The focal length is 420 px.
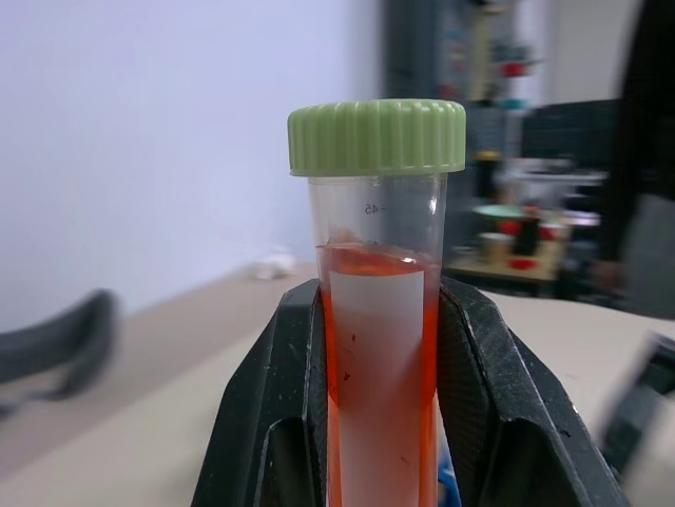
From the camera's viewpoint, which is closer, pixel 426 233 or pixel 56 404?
pixel 426 233

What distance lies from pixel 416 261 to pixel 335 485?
0.188 feet

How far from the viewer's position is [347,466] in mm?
92

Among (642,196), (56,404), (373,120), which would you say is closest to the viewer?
(373,120)

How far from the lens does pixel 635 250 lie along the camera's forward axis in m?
0.85

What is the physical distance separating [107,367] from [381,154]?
468 mm

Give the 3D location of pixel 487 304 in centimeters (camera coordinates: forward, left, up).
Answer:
(7.8, -2.8, -0.9)

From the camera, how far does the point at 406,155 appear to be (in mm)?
69

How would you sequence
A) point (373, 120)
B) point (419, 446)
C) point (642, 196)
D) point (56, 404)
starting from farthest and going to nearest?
point (642, 196)
point (56, 404)
point (419, 446)
point (373, 120)

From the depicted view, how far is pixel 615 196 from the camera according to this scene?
858 mm

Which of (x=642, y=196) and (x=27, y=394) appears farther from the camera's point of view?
(x=642, y=196)

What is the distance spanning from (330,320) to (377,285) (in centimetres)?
1.4

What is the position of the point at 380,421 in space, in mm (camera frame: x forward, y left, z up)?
(85, -9, -34)

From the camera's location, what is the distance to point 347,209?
0.08 metres

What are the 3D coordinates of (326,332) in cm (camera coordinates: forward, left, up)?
(8.7, 0.2, -1.6)

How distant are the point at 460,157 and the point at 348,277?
0.03 meters

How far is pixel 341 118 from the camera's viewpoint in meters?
0.07

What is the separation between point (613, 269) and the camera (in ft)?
2.91

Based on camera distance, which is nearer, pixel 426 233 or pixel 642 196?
pixel 426 233

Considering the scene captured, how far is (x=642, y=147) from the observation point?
2.730ft

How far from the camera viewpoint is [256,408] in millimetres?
59

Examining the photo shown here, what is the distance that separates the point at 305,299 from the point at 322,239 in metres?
0.01

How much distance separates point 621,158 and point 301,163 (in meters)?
0.99
